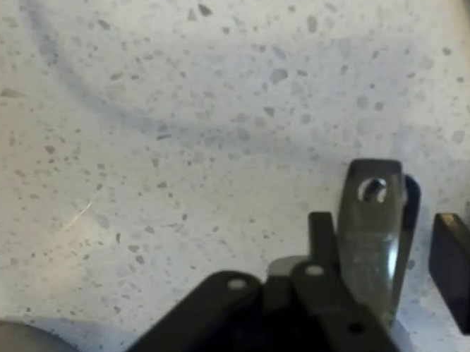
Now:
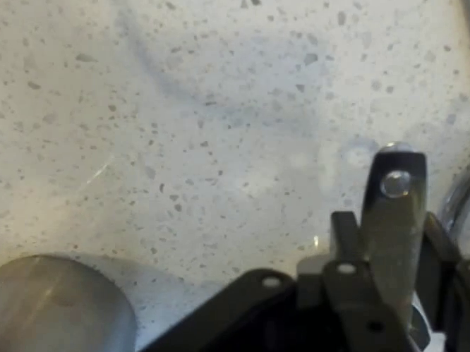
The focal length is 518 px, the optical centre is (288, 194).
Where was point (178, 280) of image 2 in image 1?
hidden
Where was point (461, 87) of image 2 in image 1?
[468, 97]
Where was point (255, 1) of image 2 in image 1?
[204, 11]
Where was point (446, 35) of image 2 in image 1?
[444, 35]
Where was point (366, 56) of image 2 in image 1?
[347, 68]
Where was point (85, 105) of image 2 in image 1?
[18, 148]
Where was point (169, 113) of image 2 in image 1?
[117, 151]
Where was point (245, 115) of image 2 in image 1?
[207, 148]
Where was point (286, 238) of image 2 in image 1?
hidden
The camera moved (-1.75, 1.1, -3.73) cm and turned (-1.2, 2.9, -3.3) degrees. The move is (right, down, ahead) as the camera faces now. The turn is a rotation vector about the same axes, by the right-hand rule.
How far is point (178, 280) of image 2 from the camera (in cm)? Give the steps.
In image 1: hidden, so can't triangulate
Depth by eye ≈ 24.6 cm
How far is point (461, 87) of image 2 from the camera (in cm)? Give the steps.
In image 1: (468, 97)
Lens distortion: small
With the camera's turn undone = (468, 97) rotated by (1.2, -2.9, 3.3) degrees = (445, 97)
Shift in x = 445 - 461 = -16 px
Pixels from centre = 445 - 288 = 157 px
Depth = (focal length · move right - pixels from centre · move ahead) / shift = (518 · (-1.75) - 157 · (-3.73)) / (-16) = (-906.5 - (-585.61)) / (-16) = -320.89 / (-16) = 20.1 cm
